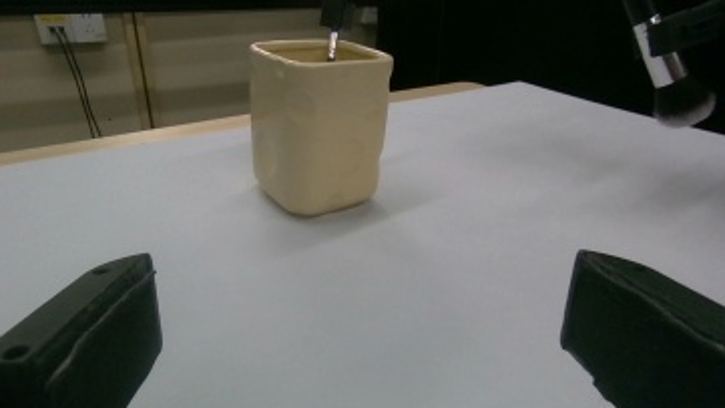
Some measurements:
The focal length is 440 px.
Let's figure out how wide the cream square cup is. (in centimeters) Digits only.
9.4
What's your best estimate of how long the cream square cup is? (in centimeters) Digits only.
13.3
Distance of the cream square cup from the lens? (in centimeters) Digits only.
26.9
